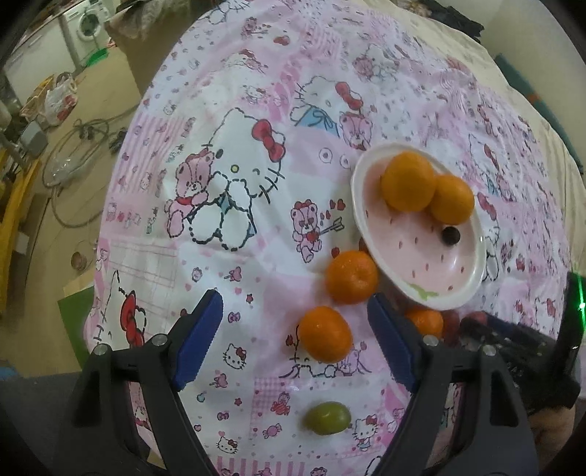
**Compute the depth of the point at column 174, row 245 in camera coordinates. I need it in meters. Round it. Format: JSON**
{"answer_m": 0.15}

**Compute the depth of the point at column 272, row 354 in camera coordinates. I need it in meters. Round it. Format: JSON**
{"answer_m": 0.15}

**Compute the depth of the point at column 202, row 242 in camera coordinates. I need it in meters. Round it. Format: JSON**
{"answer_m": 0.16}

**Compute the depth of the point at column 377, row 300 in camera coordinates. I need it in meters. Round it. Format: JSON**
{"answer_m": 0.10}

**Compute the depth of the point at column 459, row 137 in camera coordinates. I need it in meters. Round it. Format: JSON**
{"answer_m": 0.30}

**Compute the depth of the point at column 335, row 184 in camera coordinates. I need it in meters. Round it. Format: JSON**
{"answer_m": 0.21}

